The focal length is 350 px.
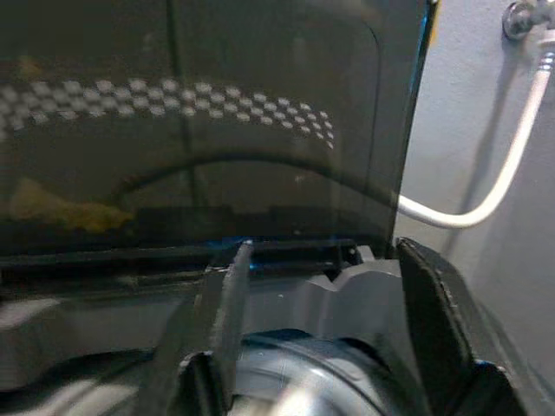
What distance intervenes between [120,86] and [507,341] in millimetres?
267

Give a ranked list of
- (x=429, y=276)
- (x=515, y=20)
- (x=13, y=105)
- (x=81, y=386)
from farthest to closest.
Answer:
1. (x=515, y=20)
2. (x=81, y=386)
3. (x=13, y=105)
4. (x=429, y=276)

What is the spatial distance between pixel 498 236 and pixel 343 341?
0.428 metres

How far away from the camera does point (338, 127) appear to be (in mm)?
306

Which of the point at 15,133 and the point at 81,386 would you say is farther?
the point at 81,386

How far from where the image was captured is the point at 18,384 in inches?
12.67

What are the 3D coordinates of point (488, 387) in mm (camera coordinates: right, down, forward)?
(39, 34, 66)

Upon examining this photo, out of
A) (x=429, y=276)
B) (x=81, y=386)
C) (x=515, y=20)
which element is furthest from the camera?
(x=515, y=20)

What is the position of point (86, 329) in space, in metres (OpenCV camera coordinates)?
(-0.182, 0.115, 0.329)

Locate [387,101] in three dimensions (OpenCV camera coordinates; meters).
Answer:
(0.092, -0.091, 0.304)

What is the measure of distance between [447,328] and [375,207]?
0.290 metres

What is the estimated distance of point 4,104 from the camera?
0.241 m

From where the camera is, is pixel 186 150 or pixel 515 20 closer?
pixel 186 150

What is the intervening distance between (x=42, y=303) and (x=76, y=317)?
0.102 ft

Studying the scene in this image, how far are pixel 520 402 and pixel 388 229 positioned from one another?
322 millimetres

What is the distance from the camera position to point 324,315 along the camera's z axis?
14.83 inches

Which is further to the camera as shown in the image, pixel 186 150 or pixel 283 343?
pixel 283 343

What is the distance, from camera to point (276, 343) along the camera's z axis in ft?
1.288

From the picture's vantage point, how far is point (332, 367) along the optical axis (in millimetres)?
391

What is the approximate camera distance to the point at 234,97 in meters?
0.273

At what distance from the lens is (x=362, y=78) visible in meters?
0.290

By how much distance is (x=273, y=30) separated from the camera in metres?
0.258

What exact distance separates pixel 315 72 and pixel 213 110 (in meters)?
0.085
